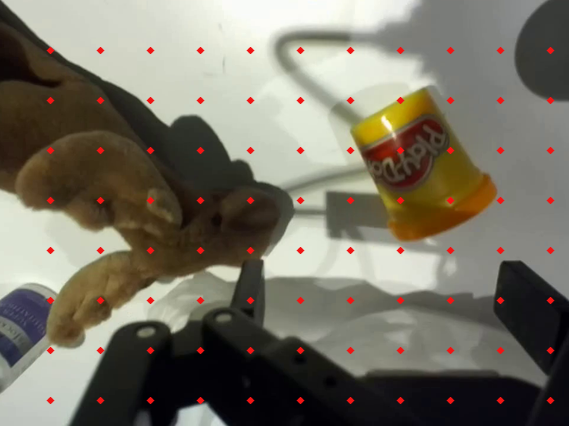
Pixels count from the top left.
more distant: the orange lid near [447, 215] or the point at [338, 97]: The point at [338, 97].
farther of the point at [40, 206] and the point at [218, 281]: The point at [218, 281].
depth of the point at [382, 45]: 199 mm.
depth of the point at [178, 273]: 217 mm.
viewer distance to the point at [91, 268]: 231 mm.
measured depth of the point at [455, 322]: 253 mm.
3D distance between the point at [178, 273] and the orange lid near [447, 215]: 129 mm.
